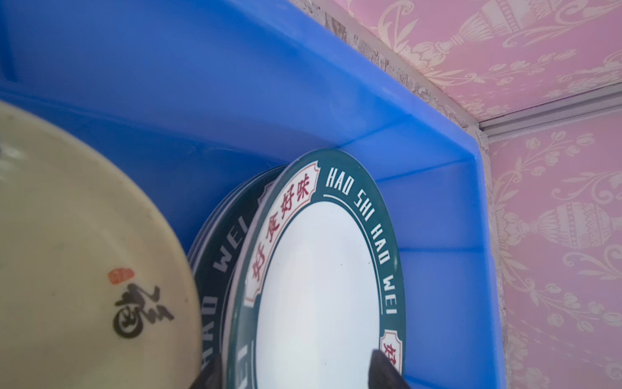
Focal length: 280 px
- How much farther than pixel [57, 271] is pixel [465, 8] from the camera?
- About 242 mm
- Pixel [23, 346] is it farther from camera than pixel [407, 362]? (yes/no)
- No
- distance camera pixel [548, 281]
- About 550 mm
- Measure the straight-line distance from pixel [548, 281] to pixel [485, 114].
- About 330 mm
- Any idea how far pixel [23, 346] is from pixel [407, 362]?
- About 226 mm
